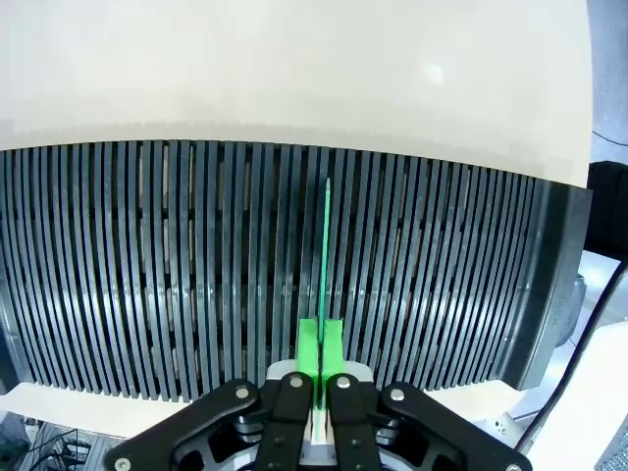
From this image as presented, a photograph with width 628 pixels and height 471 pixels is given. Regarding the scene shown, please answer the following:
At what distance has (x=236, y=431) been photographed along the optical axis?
0.095 meters

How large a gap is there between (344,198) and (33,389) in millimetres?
314

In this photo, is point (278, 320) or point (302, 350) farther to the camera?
point (278, 320)

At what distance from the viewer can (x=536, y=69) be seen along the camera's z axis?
0.737 feet

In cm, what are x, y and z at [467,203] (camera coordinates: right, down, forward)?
(10.5, -2.8, 22.2)

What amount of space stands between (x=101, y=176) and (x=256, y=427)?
0.542 feet

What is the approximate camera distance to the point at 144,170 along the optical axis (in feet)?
0.595

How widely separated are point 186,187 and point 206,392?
0.467 feet

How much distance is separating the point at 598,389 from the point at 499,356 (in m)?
0.319

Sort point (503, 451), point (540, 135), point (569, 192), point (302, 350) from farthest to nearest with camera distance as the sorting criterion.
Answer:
point (540, 135), point (569, 192), point (302, 350), point (503, 451)

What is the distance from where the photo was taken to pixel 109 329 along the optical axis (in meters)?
0.202

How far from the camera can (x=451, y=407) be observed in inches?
11.59

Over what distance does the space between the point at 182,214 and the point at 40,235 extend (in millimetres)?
101

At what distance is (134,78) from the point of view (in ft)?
0.606

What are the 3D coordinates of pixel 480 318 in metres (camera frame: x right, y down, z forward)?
(0.129, 0.057, 0.247)

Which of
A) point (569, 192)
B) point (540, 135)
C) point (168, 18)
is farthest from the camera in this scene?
point (540, 135)

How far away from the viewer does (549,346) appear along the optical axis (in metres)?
0.244

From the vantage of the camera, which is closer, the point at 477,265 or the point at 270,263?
the point at 270,263

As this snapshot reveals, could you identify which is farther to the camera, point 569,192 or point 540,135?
point 540,135

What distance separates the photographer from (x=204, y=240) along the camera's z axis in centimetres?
20.1

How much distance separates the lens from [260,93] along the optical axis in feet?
0.663

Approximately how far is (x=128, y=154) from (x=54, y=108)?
0.253ft

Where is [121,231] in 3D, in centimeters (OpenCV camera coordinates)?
(-11.4, -0.8, 18.7)
